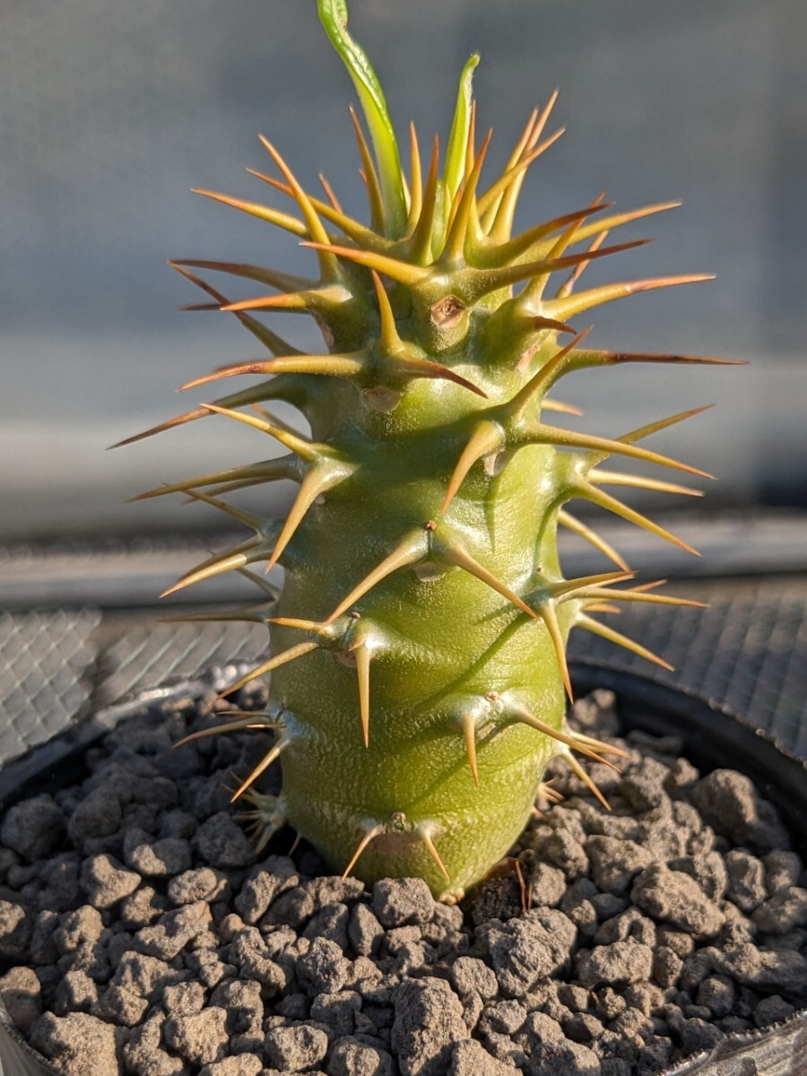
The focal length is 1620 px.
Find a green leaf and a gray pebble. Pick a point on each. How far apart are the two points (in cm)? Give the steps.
Green leaf: pixel (459, 131), depth ≈ 14.8 cm
Gray pebble: pixel (738, 811), depth ≈ 18.3 cm
Difference across the image ≈ 7.6 cm
Depth difference = 18.3 - 14.8 = 3.5 cm
Distance = √(difference across the image² + depth difference²) = √(7.6² + 3.5²) = 8.4 cm
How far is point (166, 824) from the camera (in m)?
0.183
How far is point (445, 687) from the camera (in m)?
0.156
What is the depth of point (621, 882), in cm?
17.5
